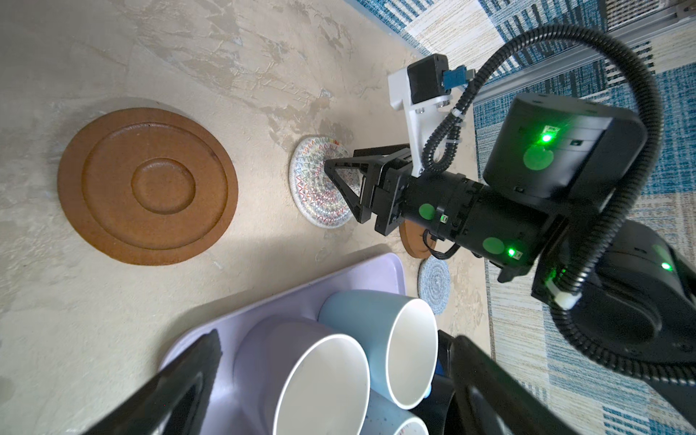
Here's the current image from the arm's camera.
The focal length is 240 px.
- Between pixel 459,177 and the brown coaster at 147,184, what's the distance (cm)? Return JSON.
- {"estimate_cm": 25.4}
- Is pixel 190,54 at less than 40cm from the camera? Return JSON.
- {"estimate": true}
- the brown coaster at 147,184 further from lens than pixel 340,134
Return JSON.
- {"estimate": false}
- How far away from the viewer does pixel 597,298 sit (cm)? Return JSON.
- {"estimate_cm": 14.6}
